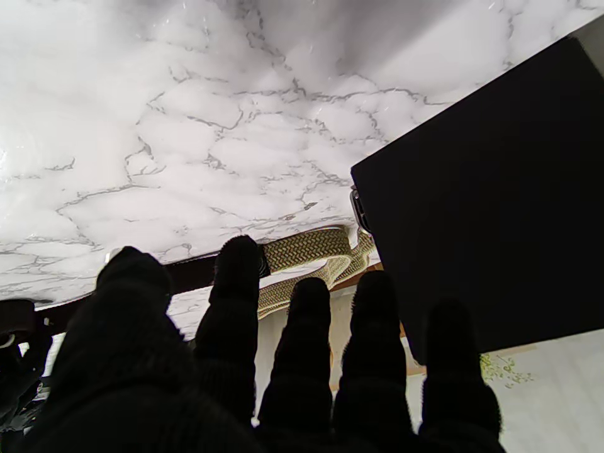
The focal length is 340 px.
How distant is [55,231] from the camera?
24.0 cm

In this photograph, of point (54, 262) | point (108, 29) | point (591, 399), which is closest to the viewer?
point (108, 29)

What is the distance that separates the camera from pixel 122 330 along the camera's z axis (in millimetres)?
63

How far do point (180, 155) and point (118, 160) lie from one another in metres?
0.034

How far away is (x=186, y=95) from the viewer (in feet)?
0.532

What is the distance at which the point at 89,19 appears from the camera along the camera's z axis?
12.1 centimetres

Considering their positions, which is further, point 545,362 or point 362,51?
point 545,362

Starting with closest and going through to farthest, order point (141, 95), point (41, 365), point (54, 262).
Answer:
point (141, 95) → point (54, 262) → point (41, 365)

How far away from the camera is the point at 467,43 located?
17.7 centimetres

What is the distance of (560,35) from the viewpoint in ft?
0.613

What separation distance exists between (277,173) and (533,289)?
167 millimetres

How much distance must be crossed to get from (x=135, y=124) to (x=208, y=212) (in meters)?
0.110

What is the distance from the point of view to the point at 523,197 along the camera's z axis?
0.190m

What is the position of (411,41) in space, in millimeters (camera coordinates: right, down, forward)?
(51, -87, 167)

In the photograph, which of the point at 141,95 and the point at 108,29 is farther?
the point at 141,95

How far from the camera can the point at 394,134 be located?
235 mm

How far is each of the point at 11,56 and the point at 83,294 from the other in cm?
31.7

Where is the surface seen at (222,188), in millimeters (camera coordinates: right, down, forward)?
(-57, -27, 244)

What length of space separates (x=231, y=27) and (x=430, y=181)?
5.75 inches

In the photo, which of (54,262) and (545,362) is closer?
(54,262)

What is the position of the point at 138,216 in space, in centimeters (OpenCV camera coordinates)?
(-12.1, -0.7, 25.0)

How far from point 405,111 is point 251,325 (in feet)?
0.544

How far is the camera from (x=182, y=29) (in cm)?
13.4
